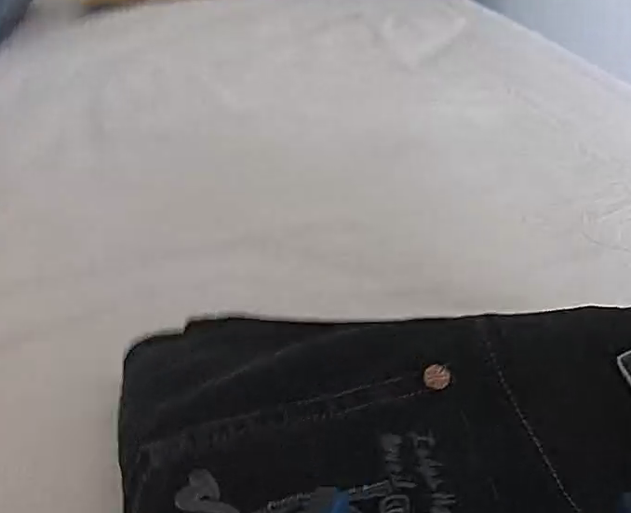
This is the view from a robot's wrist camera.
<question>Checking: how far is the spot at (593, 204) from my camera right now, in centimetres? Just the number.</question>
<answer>42</answer>
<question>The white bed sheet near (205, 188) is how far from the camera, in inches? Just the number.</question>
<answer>17</answer>
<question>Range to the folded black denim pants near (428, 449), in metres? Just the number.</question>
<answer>0.20</answer>
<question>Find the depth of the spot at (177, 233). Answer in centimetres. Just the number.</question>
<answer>40</answer>
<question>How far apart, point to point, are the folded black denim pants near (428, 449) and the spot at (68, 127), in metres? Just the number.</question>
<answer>0.49</answer>
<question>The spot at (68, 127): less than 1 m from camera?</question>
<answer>Yes.</answer>
